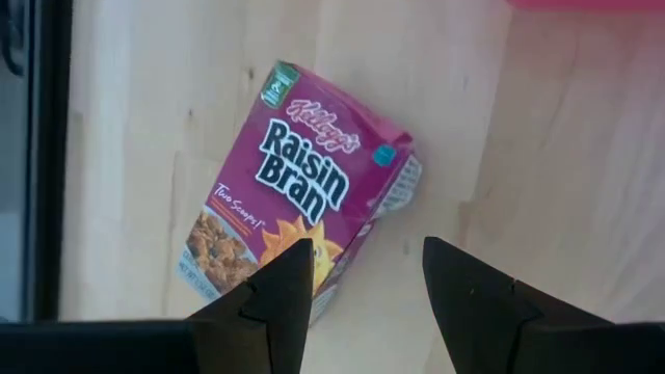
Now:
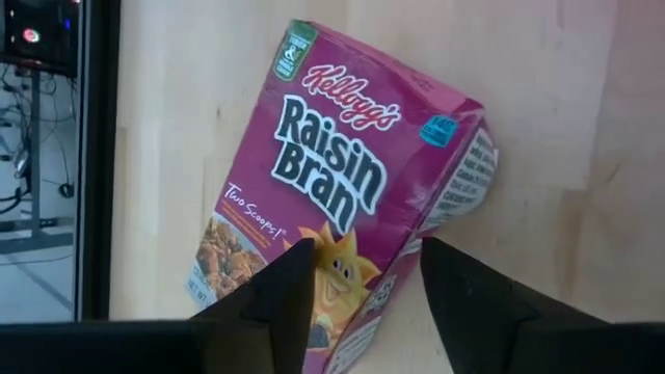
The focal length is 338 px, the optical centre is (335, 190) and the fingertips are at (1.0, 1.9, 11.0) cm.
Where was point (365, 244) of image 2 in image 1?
[330, 232]
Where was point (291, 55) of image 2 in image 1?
[277, 88]
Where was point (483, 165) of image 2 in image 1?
[411, 177]
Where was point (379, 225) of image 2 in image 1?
[342, 218]
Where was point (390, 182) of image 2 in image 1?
[351, 188]
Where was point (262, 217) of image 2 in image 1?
[246, 211]
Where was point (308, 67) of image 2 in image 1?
[290, 99]
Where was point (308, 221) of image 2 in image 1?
[284, 215]
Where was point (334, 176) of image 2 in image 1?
[308, 182]
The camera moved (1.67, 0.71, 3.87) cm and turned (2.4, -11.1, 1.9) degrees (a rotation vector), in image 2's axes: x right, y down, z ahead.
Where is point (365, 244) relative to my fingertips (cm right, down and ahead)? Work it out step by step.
In image 1: (330, 232)
Lens distortion: small
Corrected for the turn = (330, 232) rotated by (-2.4, 11.1, -1.9) degrees = (398, 246)
Shift in x = 398 - 365 = 33 px
Pixels from centre = 398 - 335 = 63 px
Depth = (focal length · move right - pixels from centre · move ahead) / shift = (338 · 1.67 - 63 · 3.87) / 33 = (564.46 - 243.81) / 33 = 320.65 / 33 = 9.7 cm
Right of the camera = (x - centre x) · depth / focal length = (365 - 335) · 9.7 / 338 = 0.9 cm
Down from the camera = (y - centre y) · depth / focal length = (244 - 190) · 9.7 / 338 = 1.5 cm
Offset = (right, down, depth) - fingertips = (0.9, 1.5, 9.7) - (1.0, 1.9, 11.0) = (-0.1, -0.4, -1.3) cm
Between the fingers? yes
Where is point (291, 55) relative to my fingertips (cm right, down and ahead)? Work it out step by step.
In image 1: (277, 88)
Lens distortion: small
Corrected for the turn = (277, 88) rotated by (-2.4, 11.1, -1.9) degrees = (340, 106)
Shift in y = 106 - 55 = 51 px
Pixels from centre = 106 - 190 = -84 px
Depth = (focal length · move down - pixels from centre · move ahead) / shift = (338 · 0.71 - (-84) · 3.87) / 51 = (239.98 - (-325.08)) / 51 = 565.06 / 51 = 11.1 cm
Right of the camera = (x - centre x) · depth / focal length = (291 - 335) · 11.1 / 338 = -1.4 cm
Down from the camera = (y - centre y) · depth / focal length = (55 - 190) · 11.1 / 338 = -4.4 cm
Offset = (right, down, depth) - fingertips = (-1.4, -4.4, 11.1) - (1.0, 1.9, 11.0) = (-2.4, -6.3, 0.1) cm
Between the fingers? no
